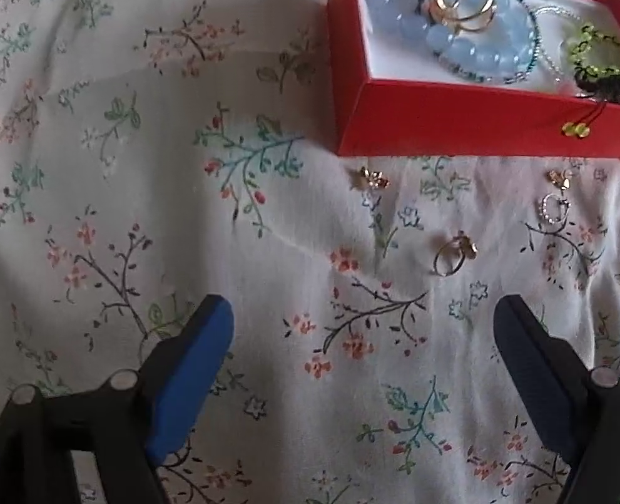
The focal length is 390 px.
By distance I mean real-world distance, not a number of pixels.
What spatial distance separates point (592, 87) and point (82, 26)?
0.914ft

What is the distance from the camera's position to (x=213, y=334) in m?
0.098

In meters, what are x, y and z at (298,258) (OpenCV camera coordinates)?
(-0.004, 0.003, 0.153)

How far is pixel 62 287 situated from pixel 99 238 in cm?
2.9

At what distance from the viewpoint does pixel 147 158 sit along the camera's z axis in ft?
0.516

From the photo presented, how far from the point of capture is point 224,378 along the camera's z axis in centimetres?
14.4

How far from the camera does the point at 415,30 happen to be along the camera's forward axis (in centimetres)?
13.1

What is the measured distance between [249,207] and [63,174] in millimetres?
98

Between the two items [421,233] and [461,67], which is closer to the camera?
[461,67]

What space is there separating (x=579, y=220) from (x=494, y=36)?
0.105 m

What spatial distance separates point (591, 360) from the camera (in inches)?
6.12

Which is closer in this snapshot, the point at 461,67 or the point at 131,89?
the point at 461,67

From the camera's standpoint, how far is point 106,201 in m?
0.155

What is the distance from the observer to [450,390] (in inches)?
6.02

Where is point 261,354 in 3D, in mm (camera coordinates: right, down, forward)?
(-19, 39, 145)

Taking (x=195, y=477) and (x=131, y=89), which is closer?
(x=195, y=477)

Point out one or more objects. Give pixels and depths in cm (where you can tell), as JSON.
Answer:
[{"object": "gold flower earring", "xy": [370, 179], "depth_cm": 16.2}, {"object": "green bead bracelet", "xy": [602, 50]}, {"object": "gold ring", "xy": [454, 253]}, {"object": "small gold stud", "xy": [559, 179], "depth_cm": 17.0}, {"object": "red box", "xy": [476, 121], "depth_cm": 13.4}, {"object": "blue bead bracelet", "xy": [464, 40]}]

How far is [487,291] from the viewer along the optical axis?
160 millimetres
